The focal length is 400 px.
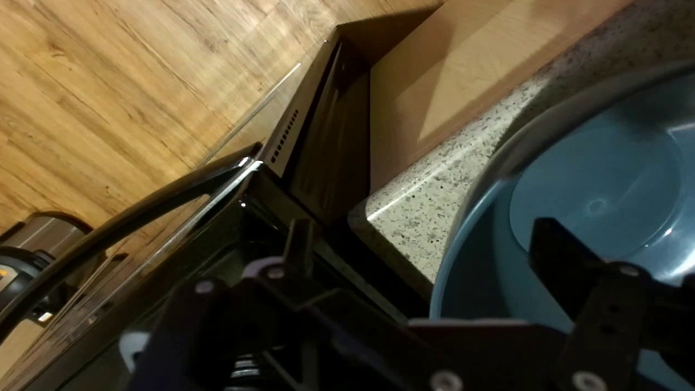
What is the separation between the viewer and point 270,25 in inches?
42.38

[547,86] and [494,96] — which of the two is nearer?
[547,86]

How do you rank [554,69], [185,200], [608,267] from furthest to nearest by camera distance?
[185,200]
[554,69]
[608,267]

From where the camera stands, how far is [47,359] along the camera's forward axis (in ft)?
1.359

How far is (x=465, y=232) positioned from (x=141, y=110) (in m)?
1.248

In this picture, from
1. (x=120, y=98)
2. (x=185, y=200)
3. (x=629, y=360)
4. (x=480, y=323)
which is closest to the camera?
(x=629, y=360)

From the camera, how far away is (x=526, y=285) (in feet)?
1.148

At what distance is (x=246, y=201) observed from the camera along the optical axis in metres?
0.290

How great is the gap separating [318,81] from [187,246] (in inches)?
14.50

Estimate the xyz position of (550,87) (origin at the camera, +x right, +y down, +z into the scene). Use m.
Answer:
(0.148, -0.078, 0.293)

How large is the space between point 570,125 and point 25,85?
147.2 centimetres

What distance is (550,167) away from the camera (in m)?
0.316

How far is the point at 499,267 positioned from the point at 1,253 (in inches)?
57.92

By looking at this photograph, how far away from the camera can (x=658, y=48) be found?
0.276 metres

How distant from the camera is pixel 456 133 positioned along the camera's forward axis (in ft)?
1.081

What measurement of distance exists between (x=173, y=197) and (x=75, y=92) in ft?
3.555

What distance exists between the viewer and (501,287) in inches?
13.37

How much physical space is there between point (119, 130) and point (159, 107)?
0.166m

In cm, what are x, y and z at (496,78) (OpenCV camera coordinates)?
(15.9, -12.5, 43.2)

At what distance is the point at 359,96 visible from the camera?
0.750 meters

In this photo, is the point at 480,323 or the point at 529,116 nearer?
the point at 480,323

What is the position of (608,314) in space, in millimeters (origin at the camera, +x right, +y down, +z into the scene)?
(58, 26, 89)

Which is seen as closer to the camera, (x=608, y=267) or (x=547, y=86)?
(x=608, y=267)
